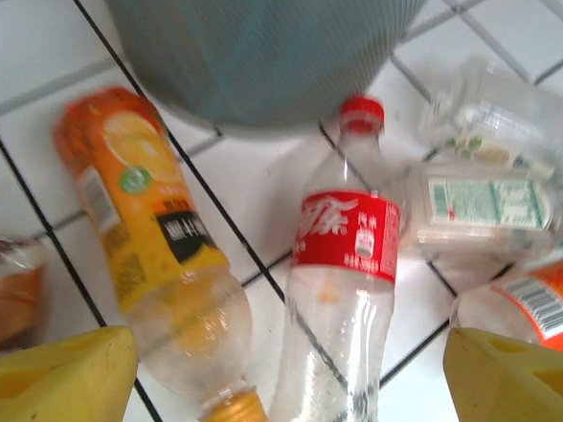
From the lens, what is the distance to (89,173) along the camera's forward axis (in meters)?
0.203

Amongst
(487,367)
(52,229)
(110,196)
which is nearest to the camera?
(487,367)

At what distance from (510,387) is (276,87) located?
18.0cm

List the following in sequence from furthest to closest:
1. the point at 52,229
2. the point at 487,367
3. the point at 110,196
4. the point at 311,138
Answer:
the point at 311,138
the point at 52,229
the point at 110,196
the point at 487,367

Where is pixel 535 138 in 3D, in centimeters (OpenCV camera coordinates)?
(17.9, -5.1, 26.3)

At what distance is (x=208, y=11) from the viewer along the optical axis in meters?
0.161

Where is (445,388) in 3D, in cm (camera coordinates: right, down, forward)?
(10.5, 11.4, 24.0)

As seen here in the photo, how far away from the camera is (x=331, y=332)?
20.2 centimetres

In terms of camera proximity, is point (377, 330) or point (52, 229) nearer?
point (377, 330)

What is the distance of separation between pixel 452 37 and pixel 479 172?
7.09 inches

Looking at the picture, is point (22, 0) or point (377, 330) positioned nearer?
point (377, 330)

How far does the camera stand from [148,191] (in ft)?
0.655

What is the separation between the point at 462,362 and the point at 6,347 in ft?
0.690

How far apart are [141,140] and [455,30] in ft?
1.007

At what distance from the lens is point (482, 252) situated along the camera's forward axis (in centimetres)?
23.7

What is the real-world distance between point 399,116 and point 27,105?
28.1cm

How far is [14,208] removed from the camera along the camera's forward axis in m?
0.244

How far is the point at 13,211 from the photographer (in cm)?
24.4

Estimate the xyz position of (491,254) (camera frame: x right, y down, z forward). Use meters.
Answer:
(0.134, 0.027, 0.239)

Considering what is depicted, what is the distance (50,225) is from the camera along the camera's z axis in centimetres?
24.4

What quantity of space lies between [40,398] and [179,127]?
238 mm

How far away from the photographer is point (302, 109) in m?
0.241
